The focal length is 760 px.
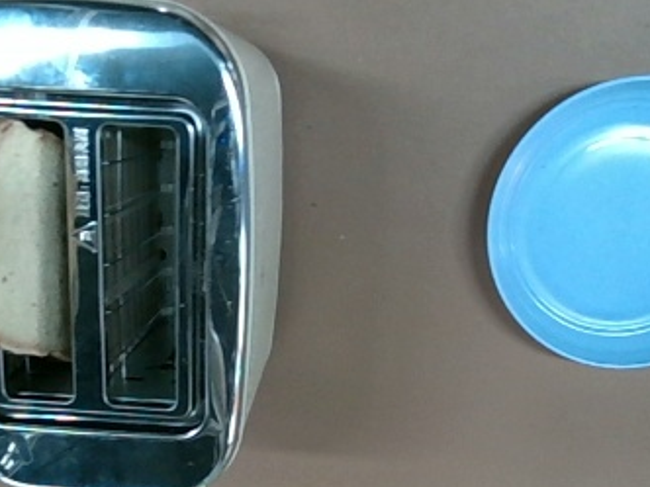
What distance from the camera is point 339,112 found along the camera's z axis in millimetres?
524

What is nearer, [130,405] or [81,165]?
[81,165]

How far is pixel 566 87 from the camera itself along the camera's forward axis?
51.8 cm

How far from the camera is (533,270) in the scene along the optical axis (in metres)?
0.532

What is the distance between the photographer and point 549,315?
21.05 inches

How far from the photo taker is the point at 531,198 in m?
0.521

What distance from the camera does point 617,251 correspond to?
1.736 ft

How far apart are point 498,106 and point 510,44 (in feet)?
0.132

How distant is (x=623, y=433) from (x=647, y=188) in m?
0.185

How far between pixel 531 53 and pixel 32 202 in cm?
33.4

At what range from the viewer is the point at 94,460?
1.253 feet

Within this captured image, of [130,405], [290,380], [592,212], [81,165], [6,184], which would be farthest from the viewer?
[290,380]

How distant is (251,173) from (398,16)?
0.206 metres

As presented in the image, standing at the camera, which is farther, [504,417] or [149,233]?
[504,417]

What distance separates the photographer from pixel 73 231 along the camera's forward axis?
1.184 ft

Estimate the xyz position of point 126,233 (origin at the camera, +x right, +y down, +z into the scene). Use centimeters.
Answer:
(-9.9, -0.4, 38.1)

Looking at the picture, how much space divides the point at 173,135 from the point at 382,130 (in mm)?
203

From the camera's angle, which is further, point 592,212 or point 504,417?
point 504,417

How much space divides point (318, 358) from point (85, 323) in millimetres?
225

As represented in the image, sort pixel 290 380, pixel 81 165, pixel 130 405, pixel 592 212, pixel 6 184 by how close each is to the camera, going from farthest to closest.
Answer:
pixel 290 380, pixel 592 212, pixel 130 405, pixel 81 165, pixel 6 184

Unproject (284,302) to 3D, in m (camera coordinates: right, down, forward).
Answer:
(-0.029, 0.043, 0.550)

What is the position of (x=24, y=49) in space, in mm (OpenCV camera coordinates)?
(-133, -85, 343)

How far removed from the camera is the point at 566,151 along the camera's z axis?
0.515 meters
